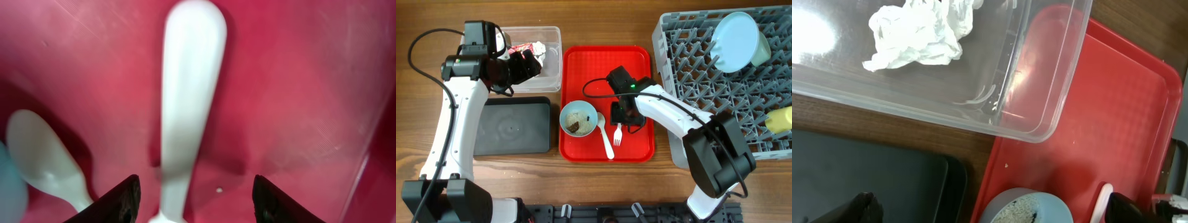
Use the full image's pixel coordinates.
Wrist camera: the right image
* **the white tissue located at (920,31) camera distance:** 21.7 centimetres
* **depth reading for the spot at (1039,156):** 32.1 centimetres
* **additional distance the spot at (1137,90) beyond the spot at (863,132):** 13.5 centimetres
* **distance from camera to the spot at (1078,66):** 33.2 centimetres
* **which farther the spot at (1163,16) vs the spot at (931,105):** the spot at (1163,16)
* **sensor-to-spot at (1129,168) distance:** 38.7 centimetres
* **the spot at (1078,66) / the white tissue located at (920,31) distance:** 21.1 centimetres
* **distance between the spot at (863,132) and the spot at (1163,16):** 45.3 centimetres
